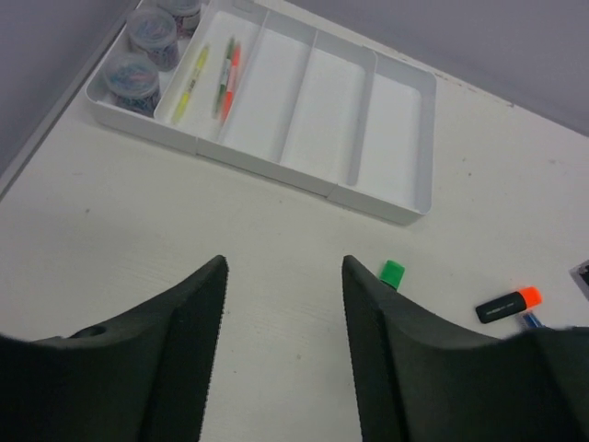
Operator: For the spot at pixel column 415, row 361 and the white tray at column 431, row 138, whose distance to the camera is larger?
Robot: The white tray at column 431, row 138.
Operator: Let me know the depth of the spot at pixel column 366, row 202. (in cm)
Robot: 47.0 centimetres.
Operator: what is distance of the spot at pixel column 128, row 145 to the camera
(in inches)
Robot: 17.2 inches.
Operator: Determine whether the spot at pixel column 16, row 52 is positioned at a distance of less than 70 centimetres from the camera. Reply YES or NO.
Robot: YES.
